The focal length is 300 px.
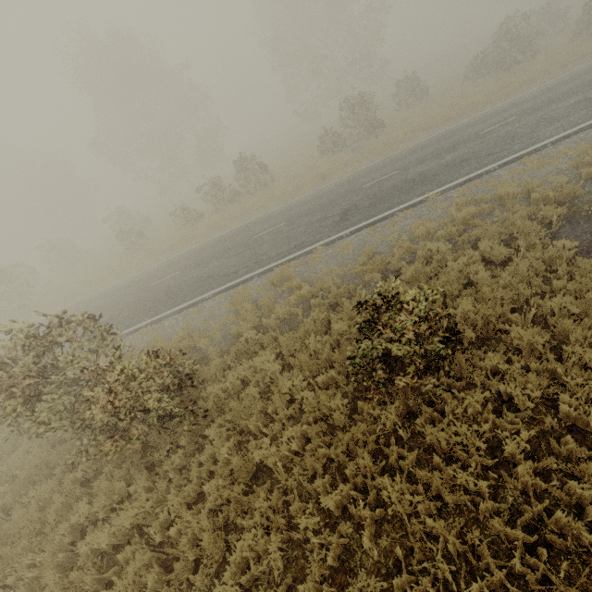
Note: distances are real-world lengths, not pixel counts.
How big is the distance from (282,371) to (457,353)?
3.88m

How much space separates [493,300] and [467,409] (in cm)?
256

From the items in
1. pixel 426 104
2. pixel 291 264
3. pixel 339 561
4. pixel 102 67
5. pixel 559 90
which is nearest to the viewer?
pixel 339 561

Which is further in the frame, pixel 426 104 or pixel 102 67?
pixel 102 67

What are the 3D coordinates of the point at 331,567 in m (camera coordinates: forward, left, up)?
(4.00, -0.48, -3.67)

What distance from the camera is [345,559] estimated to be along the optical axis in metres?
4.01

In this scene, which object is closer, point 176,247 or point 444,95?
point 176,247

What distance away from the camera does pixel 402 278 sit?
7.45 m

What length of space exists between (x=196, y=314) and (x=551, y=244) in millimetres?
10769

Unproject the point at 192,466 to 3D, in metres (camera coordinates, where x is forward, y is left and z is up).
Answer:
(5.77, 2.01, -3.33)

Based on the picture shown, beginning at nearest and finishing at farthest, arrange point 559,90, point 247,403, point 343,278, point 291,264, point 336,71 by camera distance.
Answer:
point 247,403, point 343,278, point 291,264, point 559,90, point 336,71

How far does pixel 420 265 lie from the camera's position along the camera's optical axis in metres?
7.32

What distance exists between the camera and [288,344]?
7.55 meters

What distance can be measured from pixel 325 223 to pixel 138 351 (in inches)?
338

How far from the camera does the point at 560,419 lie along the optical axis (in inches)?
170

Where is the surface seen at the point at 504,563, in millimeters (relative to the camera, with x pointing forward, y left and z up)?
(3346, -2358, -3027)

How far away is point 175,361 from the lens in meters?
6.59

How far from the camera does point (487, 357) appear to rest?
5.24 m

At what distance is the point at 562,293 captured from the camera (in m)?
5.88

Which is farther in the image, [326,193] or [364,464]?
[326,193]

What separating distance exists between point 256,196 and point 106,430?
19.1 meters
